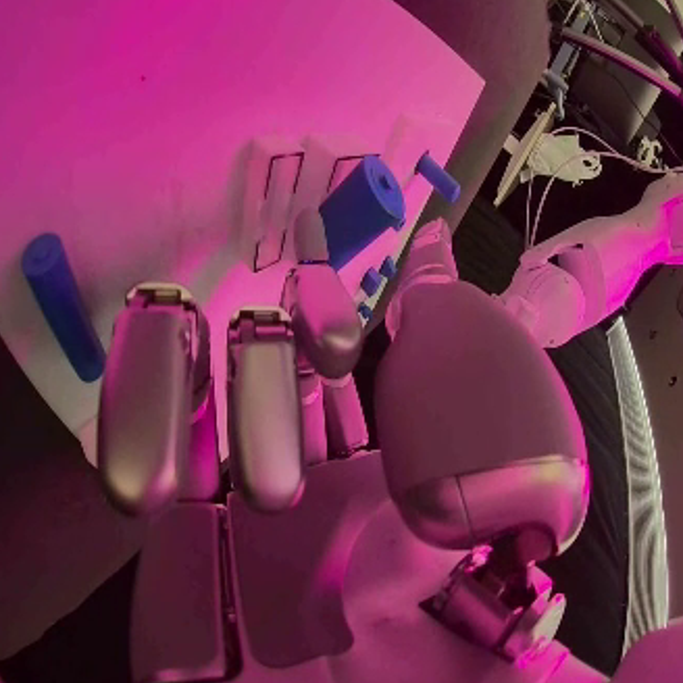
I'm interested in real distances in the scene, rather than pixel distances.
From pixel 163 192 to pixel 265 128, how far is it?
1.82 inches

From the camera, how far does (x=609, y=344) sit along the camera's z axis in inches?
79.12

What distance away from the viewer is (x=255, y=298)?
0.571 feet

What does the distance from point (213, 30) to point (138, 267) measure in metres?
0.075

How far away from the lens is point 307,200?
5.09 inches

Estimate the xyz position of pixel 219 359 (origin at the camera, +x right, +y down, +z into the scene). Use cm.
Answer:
(-8.2, 1.1, 18.1)

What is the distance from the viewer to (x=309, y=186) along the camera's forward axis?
12.3cm

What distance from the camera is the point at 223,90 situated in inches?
2.99

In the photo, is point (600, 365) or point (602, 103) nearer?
point (602, 103)

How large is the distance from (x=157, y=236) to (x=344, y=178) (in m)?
0.084

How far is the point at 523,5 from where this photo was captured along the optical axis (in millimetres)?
167

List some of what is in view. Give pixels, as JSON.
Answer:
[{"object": "block", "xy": [361, 203]}, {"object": "blue peg", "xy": [61, 305]}]

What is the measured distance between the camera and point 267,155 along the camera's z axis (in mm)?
98

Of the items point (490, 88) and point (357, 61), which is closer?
point (357, 61)

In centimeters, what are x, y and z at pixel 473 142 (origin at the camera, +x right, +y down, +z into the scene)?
(19.1, -22.9, 33.3)

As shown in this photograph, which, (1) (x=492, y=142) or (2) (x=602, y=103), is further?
(2) (x=602, y=103)

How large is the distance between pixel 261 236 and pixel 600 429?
2.179 m

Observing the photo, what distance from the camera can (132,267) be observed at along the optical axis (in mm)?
92
